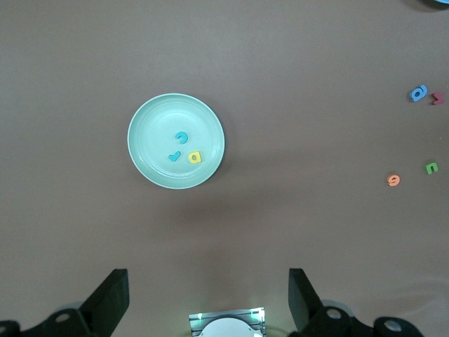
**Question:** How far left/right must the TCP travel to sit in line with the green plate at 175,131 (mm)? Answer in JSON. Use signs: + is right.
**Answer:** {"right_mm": -97}

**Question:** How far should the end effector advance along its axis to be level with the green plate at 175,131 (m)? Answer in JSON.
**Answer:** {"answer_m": 0.416}

